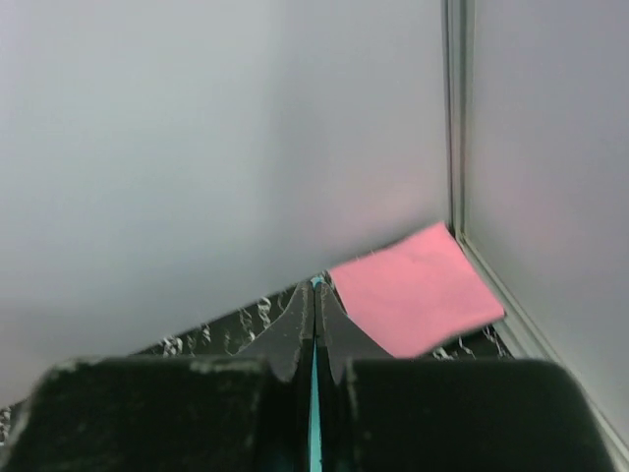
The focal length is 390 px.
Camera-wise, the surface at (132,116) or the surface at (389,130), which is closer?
For the surface at (132,116) versus the surface at (389,130), closer to the camera is the surface at (132,116).
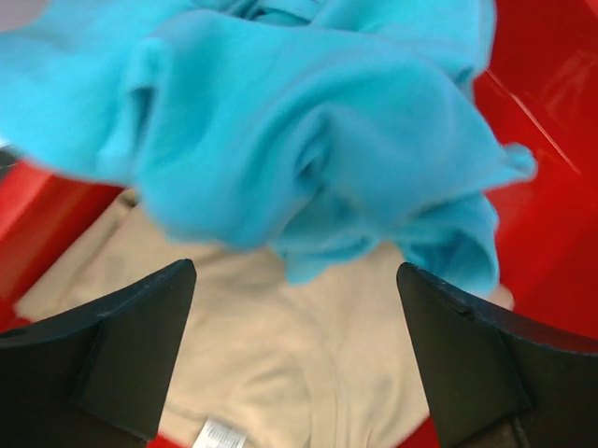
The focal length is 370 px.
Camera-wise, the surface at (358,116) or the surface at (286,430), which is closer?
For the surface at (358,116) versus the surface at (286,430), closer to the camera is the surface at (358,116).
